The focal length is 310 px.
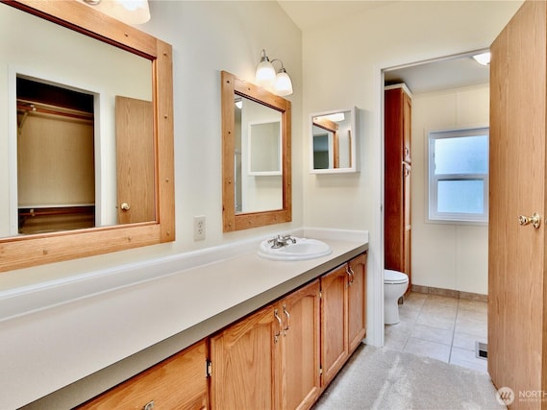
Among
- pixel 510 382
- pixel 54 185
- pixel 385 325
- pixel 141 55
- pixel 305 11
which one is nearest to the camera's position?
pixel 54 185

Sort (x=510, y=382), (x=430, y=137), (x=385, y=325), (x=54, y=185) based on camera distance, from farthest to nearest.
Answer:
(x=430, y=137), (x=385, y=325), (x=510, y=382), (x=54, y=185)

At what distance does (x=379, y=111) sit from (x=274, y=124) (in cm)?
76

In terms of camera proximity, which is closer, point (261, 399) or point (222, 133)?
point (261, 399)

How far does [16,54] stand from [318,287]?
1490 mm

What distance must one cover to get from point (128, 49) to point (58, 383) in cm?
118

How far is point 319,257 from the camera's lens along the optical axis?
168 cm

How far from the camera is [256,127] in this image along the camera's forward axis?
2.00 m

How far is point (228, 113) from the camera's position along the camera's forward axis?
5.65 feet

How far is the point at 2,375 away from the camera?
2.01 feet

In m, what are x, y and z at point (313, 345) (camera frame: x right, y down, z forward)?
(0.21, 0.71, 1.56)

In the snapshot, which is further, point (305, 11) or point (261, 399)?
point (305, 11)

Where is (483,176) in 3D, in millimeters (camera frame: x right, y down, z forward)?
(2276, -313, 3318)

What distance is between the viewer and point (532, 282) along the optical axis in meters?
1.36

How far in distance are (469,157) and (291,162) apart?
7.44 feet

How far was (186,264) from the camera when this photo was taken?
1473 millimetres

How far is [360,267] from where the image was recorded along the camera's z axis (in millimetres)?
2171

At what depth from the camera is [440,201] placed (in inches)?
138

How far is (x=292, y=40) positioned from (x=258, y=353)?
2.19m

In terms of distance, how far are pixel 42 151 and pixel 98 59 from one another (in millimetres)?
410

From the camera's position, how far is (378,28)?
2210 mm

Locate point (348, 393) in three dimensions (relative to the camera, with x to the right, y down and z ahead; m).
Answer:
(0.43, 1.09, 1.77)

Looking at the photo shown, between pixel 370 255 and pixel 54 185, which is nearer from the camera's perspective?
pixel 54 185
